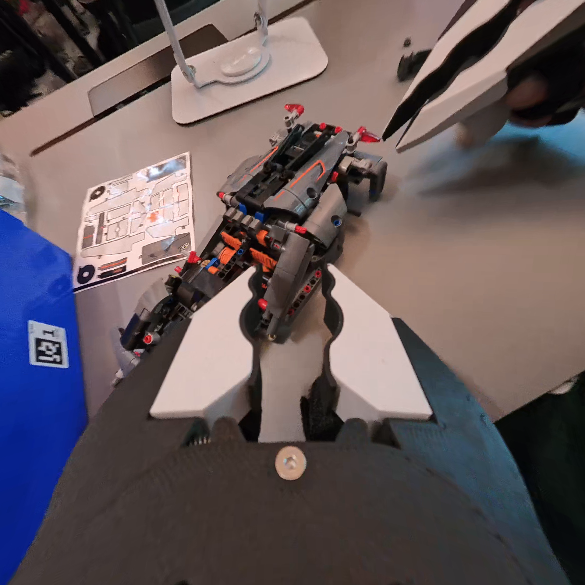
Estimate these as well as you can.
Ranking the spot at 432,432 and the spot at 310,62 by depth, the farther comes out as the spot at 310,62.
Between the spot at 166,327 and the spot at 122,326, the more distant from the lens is the spot at 122,326.
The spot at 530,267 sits 184mm from the camera.
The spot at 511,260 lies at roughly 188mm from the camera.
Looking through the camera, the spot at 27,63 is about 1389mm away.
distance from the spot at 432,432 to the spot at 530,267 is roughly 199mm
